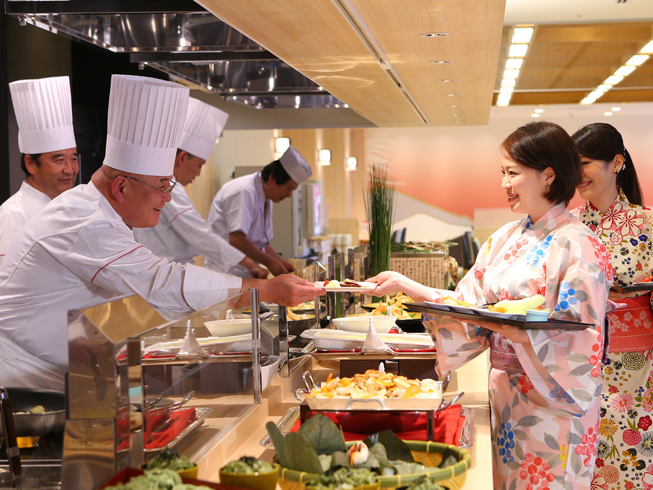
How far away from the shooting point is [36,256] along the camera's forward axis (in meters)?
1.92

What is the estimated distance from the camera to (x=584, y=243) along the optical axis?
179 centimetres

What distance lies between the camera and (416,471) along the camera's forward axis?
1.26m

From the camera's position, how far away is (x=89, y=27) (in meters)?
2.48

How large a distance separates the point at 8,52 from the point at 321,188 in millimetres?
4342

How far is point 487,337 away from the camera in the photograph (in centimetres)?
194

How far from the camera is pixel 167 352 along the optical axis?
4.24ft

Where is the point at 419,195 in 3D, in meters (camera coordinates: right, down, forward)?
(1.68, -0.90, 12.77)

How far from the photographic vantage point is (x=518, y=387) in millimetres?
1818

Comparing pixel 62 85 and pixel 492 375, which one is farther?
pixel 62 85

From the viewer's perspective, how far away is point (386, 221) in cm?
398

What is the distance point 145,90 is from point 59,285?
64cm

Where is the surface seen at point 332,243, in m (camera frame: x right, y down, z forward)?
(0.07, -0.02, 8.35)

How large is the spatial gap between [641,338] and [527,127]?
99 cm

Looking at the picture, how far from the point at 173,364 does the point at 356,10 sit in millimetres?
935

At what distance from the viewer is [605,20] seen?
4.84 m

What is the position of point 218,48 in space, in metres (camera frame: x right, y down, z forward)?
(-0.41, -0.75, 2.70)

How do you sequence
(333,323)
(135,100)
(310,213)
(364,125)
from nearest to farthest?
(135,100) → (333,323) → (364,125) → (310,213)

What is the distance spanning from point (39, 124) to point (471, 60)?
6.23ft

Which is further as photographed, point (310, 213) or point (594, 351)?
point (310, 213)

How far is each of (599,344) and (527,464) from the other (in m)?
0.35

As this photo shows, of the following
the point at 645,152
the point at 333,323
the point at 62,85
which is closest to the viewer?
the point at 333,323

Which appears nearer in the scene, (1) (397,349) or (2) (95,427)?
(2) (95,427)
